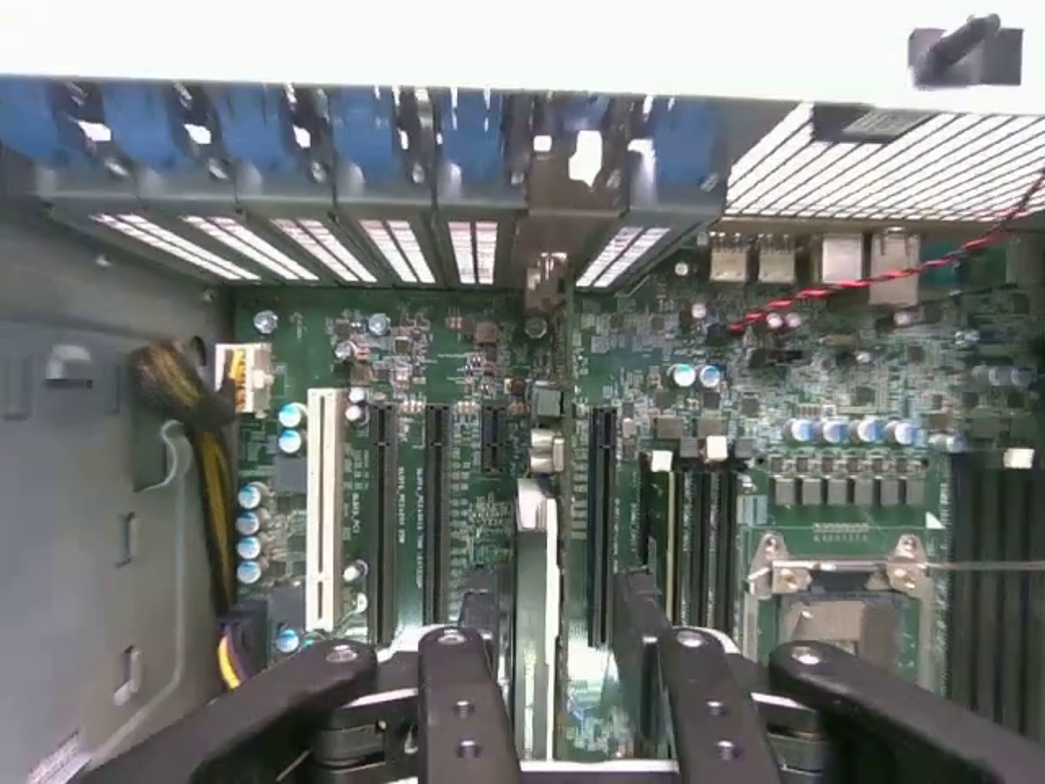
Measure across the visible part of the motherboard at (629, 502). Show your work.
Real size ~ 27.5 cm
Edges: (238, 544), (951, 468)
Size in the image = sqrt((951 - 238)**2 + (544 - 468)**2) = 717 px
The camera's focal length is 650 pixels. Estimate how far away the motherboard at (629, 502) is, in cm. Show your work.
Depth = focal length * real size / size in the image = 650 * 27.5 / 717 = 24.9 cm
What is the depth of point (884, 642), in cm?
25.0
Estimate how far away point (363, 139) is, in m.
0.120
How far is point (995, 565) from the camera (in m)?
0.253
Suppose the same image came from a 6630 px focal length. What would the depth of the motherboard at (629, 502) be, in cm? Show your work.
Depth = focal length * real size / size in the image = 6630 * 27.5 / 717 = 254.3 cm
